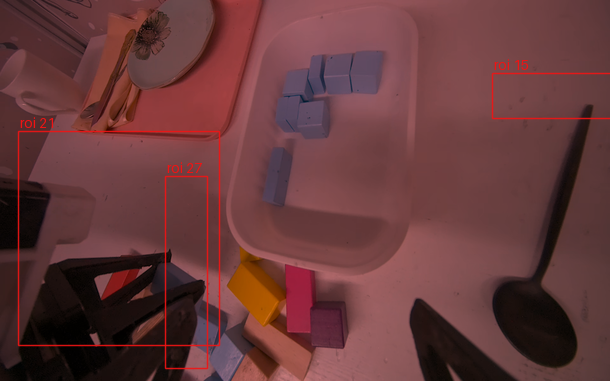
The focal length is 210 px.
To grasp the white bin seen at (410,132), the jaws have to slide right.
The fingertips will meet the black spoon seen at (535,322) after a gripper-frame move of 171mm to the right, 67mm down and 39mm forward.
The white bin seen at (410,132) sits 172mm from the camera.
